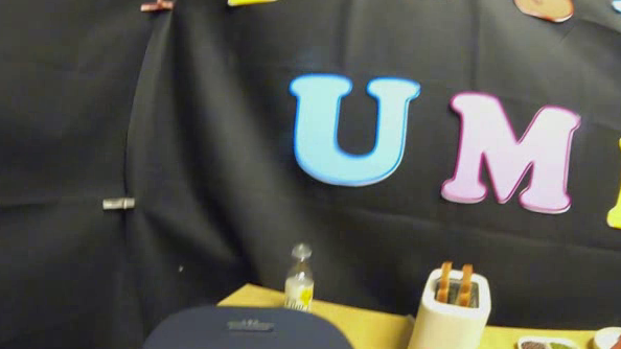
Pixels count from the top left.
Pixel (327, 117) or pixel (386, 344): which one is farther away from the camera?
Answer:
pixel (327, 117)
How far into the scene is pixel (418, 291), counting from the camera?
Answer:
approximately 0.750 m
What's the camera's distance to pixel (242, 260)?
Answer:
approximately 0.868 m
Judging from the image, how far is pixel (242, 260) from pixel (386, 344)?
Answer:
approximately 0.463 m
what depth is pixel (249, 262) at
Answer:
approximately 0.855 m
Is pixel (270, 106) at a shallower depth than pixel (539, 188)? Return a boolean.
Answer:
false
